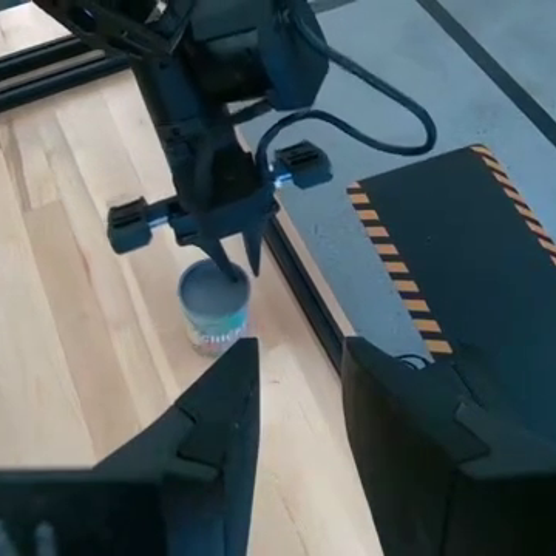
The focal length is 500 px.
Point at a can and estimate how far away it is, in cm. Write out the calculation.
Pixel: (213, 295)
Opposite edges: (183, 308), (246, 308)
Size in pixels = 246 - 183 = 63 px
True size ~ 5.6 cm
Distance from the camera = focal length * true size / size in pixels = 500 * 5.6 / 63 = 44.4 cm
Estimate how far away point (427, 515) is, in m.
0.07
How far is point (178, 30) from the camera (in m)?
0.30
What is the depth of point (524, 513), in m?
0.04
